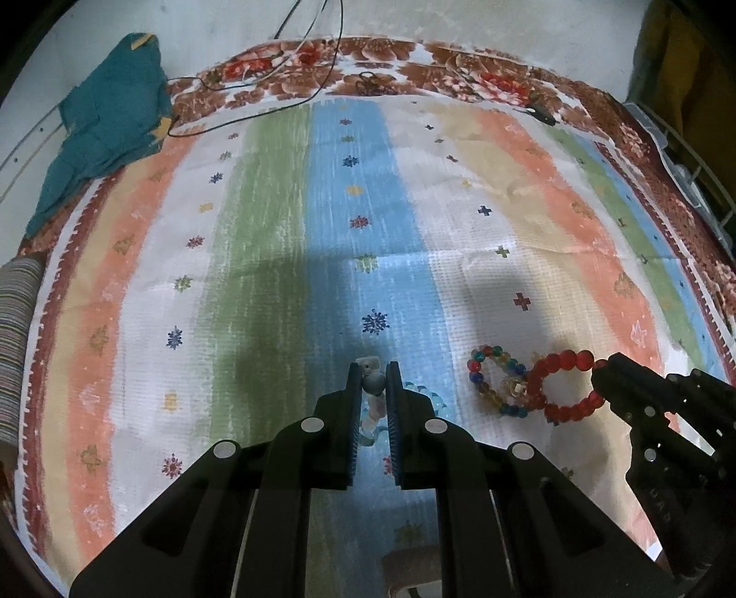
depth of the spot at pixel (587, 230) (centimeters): 30.6
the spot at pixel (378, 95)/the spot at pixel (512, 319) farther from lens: spot at pixel (378, 95)
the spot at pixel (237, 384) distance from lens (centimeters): 20.1
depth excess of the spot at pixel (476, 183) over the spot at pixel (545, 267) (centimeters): 6.1
